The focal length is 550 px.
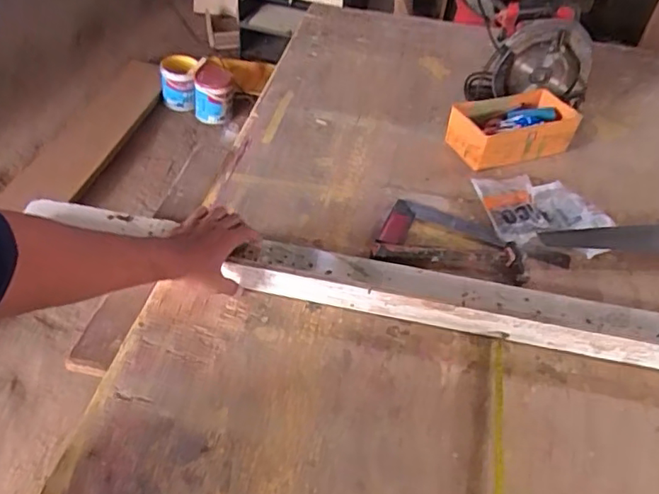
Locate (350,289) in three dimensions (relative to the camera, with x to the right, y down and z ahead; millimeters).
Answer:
(30, 59, 781)

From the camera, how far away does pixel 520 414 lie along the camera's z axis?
2.328 ft

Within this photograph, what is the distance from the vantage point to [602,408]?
0.72 meters

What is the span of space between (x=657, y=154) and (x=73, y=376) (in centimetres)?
169.4

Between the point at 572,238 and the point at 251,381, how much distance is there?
0.59 meters

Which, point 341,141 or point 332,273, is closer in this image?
point 332,273

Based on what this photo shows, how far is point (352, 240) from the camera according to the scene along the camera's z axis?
911 mm

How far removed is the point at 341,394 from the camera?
2.301 ft

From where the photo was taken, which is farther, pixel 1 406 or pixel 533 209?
pixel 1 406

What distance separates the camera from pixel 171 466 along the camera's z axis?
0.62 m

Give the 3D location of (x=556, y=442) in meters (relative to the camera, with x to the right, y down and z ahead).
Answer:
(0.280, 0.241, 0.689)

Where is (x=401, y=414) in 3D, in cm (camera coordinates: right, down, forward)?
(8.9, 20.8, 68.8)

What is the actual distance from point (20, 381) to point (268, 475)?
1.41 metres

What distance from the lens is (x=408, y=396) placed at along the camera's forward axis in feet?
2.32

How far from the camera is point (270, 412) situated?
0.67 meters

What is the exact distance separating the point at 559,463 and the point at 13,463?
4.675 ft

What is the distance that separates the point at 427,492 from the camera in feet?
2.05

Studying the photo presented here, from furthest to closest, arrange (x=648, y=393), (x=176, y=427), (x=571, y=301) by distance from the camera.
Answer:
(x=571, y=301), (x=648, y=393), (x=176, y=427)

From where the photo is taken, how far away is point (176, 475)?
610 millimetres

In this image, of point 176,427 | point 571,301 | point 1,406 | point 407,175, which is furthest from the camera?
point 1,406

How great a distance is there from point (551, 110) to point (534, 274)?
418mm

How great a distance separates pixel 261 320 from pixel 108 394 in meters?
0.22

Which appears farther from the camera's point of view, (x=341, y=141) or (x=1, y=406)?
(x=1, y=406)
